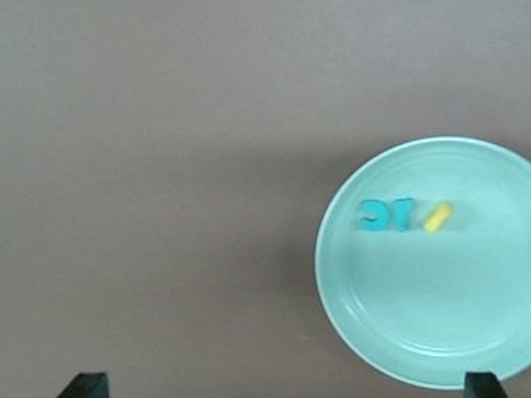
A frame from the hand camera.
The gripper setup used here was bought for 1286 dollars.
Sideways adjustment for the green plate at (508, 322)?
I'd say 6.0 inches to the right.
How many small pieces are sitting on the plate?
Three pieces
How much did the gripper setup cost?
The gripper setup cost 1286 dollars.
By how much should the gripper move forward to bring its tips level with the green plate at (508, 322)?
Close to 11.6 inches.
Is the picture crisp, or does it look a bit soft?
A bit soft and grainy
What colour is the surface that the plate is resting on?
The surface is a greyish brown.
